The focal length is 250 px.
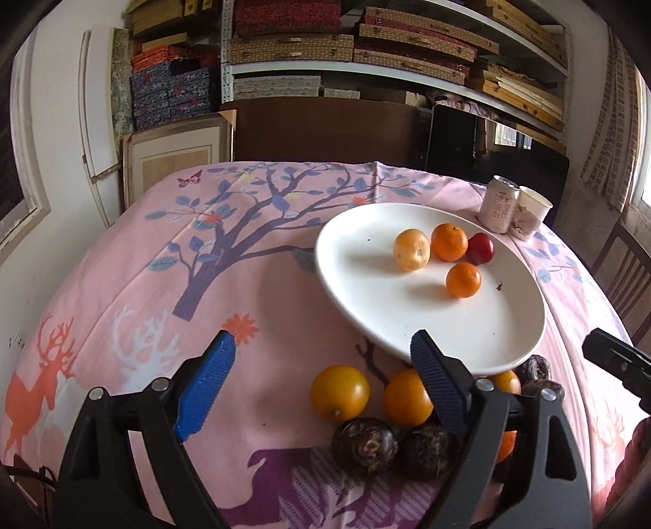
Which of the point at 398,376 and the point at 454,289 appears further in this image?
the point at 454,289

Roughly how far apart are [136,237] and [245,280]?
20.3cm

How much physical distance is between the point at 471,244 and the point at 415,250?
0.285 ft

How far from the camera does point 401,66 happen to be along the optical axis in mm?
779

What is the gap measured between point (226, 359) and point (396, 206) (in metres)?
0.287

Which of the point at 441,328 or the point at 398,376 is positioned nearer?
the point at 398,376

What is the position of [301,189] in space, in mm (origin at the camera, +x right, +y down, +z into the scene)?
(-36, -136, 415)

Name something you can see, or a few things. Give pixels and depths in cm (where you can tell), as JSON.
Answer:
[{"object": "white plate", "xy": [468, 338], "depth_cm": 19.0}, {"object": "paper cup", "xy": [529, 214], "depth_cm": 31.1}, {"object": "pink patterned cloth", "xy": [204, 285], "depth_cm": 23.5}, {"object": "chair", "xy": [627, 277]}, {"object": "dark red plum", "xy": [481, 248], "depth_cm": 25.6}, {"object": "drink can", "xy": [501, 204], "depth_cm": 32.7}]

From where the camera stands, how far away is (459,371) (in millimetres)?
76

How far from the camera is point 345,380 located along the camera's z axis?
13.7cm

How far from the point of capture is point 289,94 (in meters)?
0.916

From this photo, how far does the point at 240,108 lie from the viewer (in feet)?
2.973

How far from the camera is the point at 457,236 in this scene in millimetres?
254

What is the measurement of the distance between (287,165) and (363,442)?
0.501m

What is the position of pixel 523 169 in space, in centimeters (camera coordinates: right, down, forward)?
(102.4, -50.2, 89.2)

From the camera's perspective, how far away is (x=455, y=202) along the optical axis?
0.429 m

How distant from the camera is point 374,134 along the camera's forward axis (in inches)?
37.94

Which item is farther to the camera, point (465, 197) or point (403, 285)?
point (465, 197)
